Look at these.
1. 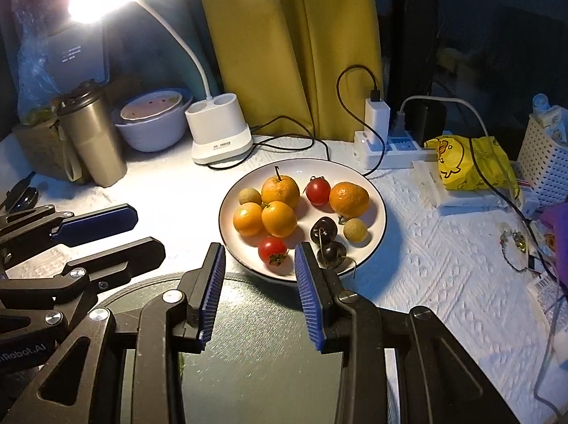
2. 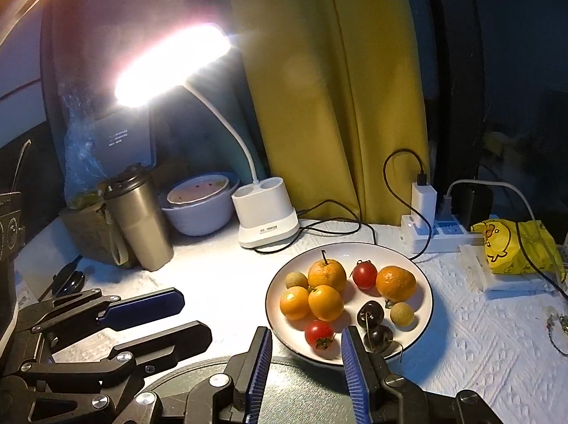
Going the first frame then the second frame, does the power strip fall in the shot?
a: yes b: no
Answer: a
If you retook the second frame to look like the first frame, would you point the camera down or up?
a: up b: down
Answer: b
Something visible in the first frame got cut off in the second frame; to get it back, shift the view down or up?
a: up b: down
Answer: b
